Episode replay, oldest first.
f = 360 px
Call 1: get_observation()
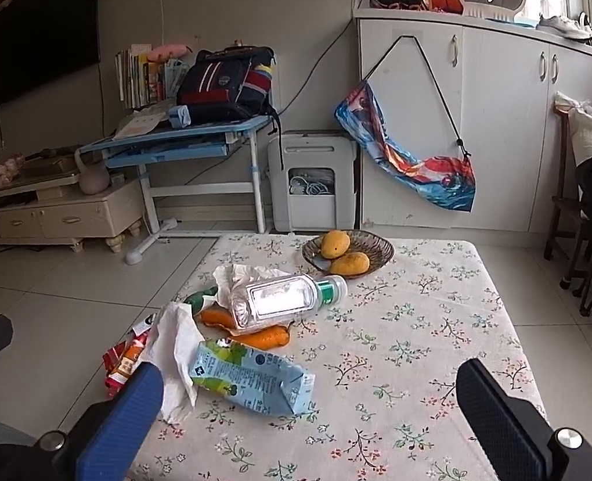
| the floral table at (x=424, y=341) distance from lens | 0.41 meters |
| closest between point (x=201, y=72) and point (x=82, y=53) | Point (x=201, y=72) |
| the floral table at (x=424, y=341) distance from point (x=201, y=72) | 1.21 meters |
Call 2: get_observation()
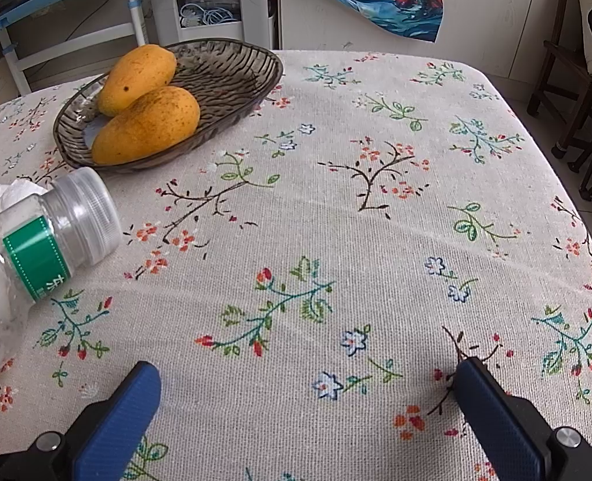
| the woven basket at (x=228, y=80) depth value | 0.23 meters |
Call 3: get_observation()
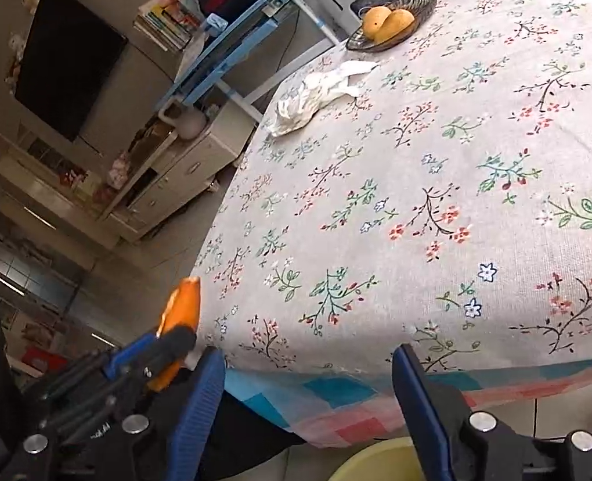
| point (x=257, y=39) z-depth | 1.12 meters |
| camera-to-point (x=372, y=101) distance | 0.34 meters |
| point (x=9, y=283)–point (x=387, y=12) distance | 5.54 meters |
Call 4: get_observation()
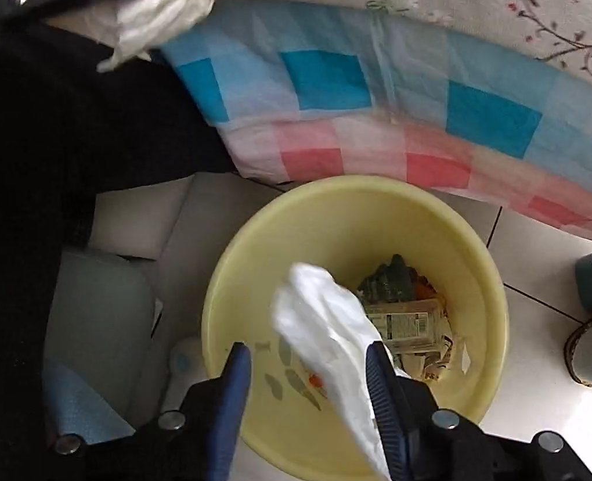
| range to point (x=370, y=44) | 0.14 meters |
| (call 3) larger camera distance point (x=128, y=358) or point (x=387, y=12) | Point (x=387, y=12) |
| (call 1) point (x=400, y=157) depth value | 1.33 meters |
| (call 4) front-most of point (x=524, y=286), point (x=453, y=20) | Point (x=453, y=20) |
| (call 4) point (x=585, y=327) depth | 0.32 meters |
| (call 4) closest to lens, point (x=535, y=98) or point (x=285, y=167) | Point (x=535, y=98) |
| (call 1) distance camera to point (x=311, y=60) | 1.48 meters |
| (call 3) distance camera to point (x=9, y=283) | 3.86 meters |
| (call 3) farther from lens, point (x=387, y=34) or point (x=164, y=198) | Point (x=164, y=198) |
